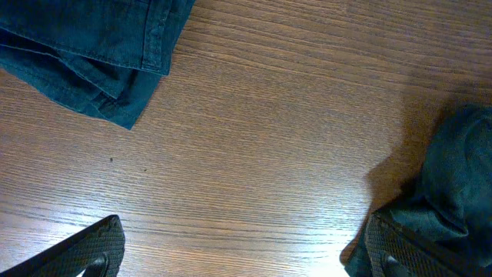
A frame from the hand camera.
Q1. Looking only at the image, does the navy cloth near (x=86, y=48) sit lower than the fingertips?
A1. No.

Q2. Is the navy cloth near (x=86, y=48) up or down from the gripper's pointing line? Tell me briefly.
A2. Move the gripper up.

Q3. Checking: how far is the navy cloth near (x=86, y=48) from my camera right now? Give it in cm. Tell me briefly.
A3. The navy cloth near (x=86, y=48) sits 16.0 cm from the camera.

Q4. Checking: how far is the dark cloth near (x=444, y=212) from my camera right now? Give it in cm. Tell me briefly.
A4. The dark cloth near (x=444, y=212) sits 21.2 cm from the camera.

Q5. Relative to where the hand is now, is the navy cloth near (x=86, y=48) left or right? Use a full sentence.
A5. Compared with the jaws, the navy cloth near (x=86, y=48) is off to the left.

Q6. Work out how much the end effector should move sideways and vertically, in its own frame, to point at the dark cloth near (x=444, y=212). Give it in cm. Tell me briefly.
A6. Go 17.1 cm to the right and 7.8 cm down.

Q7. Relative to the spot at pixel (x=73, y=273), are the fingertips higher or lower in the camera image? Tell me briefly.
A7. In the camera image, the fingertips appear higher than the spot at pixel (x=73, y=273).

